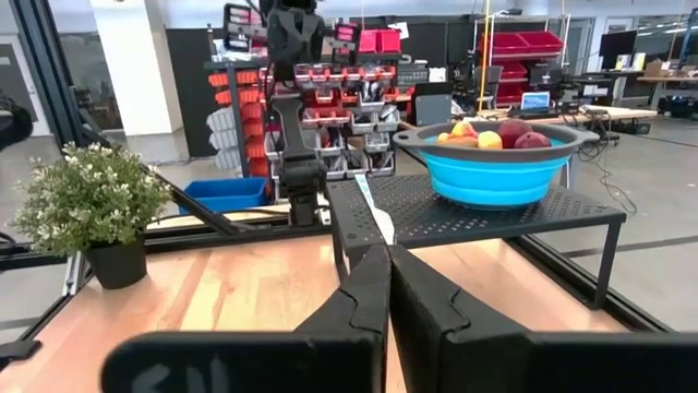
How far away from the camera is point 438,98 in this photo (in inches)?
89.56

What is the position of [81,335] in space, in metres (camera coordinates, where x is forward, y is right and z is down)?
(0.446, -0.345, 0.176)

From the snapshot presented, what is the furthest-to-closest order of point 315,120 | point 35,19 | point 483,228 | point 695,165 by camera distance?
point 695,165 > point 315,120 > point 35,19 > point 483,228

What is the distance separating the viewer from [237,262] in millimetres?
603

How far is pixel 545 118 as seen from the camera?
243.2cm

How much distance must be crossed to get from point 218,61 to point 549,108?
2.416 m

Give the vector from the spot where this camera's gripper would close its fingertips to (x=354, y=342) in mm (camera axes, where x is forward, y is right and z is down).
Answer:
(-75, -10, -5)

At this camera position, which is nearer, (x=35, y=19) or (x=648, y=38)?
(x=35, y=19)

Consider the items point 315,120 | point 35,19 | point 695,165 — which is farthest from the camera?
point 695,165

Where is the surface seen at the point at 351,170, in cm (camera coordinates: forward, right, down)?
(234.0, 1.0, -18.3)

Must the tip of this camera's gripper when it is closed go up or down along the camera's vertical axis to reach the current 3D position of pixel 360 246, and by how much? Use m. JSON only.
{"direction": "down", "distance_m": 0.029}

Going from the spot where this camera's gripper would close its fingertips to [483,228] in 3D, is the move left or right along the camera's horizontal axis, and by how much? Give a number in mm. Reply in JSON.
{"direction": "right", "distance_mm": 132}

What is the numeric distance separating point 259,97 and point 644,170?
4021mm

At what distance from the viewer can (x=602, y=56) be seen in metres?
4.802

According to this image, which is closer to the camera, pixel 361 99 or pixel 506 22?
pixel 361 99

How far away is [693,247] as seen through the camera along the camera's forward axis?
2.247m

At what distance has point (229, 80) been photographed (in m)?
2.528

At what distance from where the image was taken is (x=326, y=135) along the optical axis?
7.540 feet

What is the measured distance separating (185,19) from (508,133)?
513.0 cm

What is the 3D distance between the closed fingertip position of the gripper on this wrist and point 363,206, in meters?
0.341

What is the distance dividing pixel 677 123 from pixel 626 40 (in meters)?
1.608

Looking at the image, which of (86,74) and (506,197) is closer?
(506,197)

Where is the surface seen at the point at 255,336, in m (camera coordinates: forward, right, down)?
(0.035, -0.009, 0.014)

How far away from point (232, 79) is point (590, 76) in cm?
457.1

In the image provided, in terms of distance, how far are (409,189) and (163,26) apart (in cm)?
521.5

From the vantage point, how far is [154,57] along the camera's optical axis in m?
4.587

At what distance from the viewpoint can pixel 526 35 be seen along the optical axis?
15.339 feet
